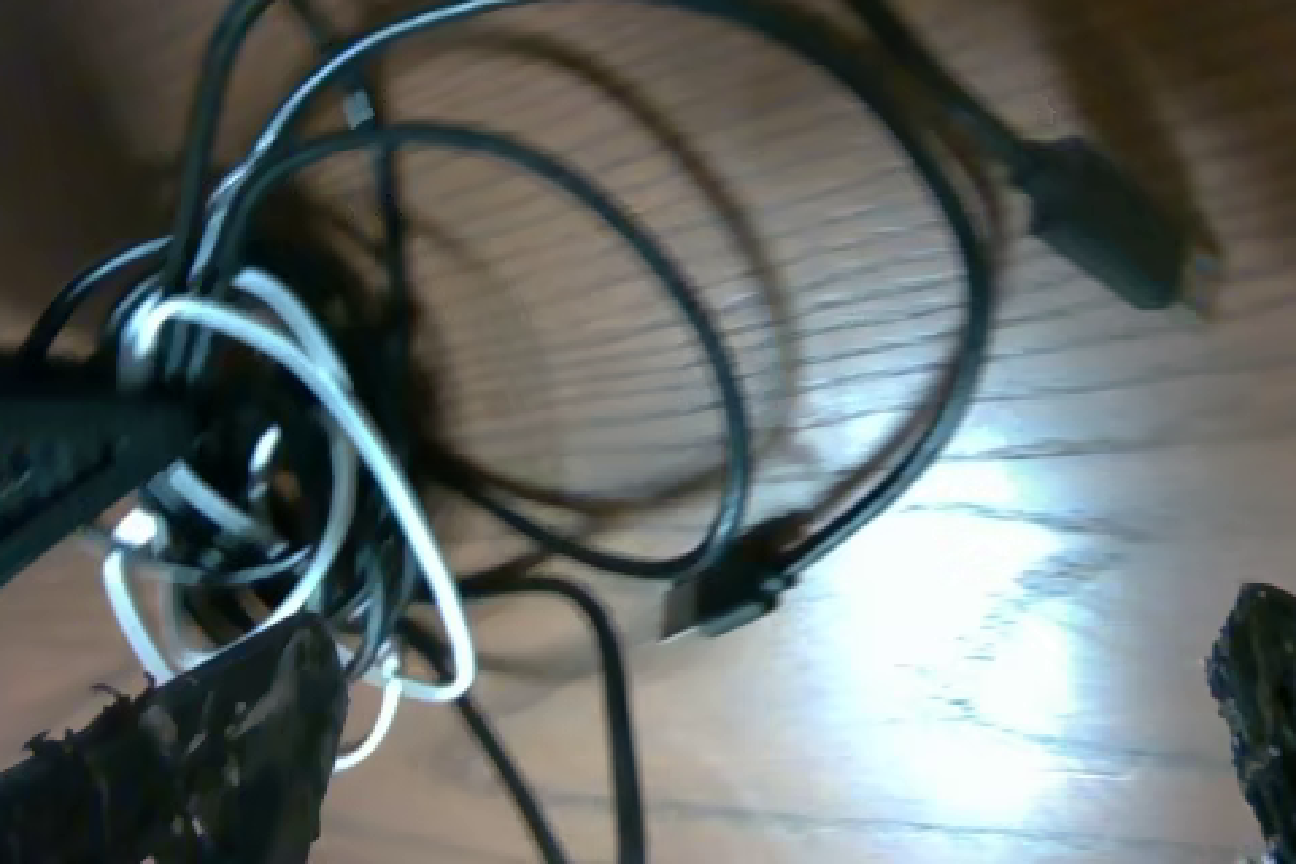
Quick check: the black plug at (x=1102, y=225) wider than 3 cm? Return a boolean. false
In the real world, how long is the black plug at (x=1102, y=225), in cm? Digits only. 3.8
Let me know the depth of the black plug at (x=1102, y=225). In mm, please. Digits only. 141
